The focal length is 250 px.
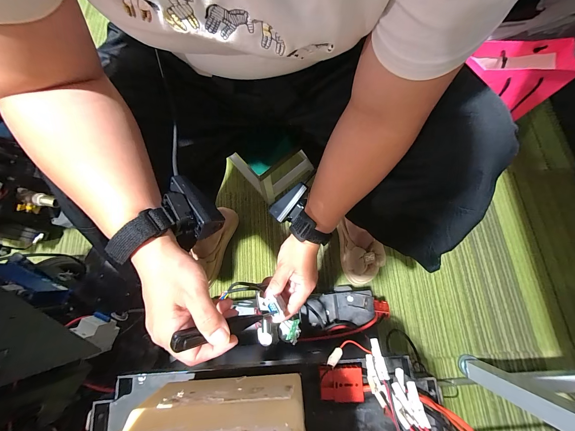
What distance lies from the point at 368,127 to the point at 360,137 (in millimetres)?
14

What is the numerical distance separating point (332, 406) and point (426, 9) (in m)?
0.39

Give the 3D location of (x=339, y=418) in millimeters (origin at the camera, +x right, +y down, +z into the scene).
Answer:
(62, 242, 295)

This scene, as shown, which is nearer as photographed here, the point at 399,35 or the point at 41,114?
the point at 399,35

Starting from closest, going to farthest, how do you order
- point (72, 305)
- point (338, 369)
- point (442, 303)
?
point (338, 369) → point (72, 305) → point (442, 303)

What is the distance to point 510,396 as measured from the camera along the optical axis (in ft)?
1.71

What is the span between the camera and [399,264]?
0.71 metres

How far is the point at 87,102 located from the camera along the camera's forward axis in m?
0.22

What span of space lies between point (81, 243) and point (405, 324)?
989 mm

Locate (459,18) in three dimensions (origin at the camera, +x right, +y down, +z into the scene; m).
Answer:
(0.108, -0.123, 0.155)

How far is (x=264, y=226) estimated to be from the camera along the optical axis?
75.5 cm

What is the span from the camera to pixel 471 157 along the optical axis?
0.851 ft

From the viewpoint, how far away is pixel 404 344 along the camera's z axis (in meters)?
0.66

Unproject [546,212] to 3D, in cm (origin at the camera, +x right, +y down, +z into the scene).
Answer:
(82.6, -1.1, 78.8)

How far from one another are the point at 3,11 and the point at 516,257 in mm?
1066

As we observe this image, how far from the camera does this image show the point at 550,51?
64.1cm

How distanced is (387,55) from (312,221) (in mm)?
198

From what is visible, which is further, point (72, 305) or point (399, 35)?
point (72, 305)

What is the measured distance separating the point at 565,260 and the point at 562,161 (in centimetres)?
34.8

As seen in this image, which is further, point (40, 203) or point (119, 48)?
point (40, 203)

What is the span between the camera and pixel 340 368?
290 mm

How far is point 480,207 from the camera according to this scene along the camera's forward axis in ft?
0.95

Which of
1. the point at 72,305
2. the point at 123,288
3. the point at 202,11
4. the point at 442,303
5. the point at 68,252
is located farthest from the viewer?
the point at 68,252
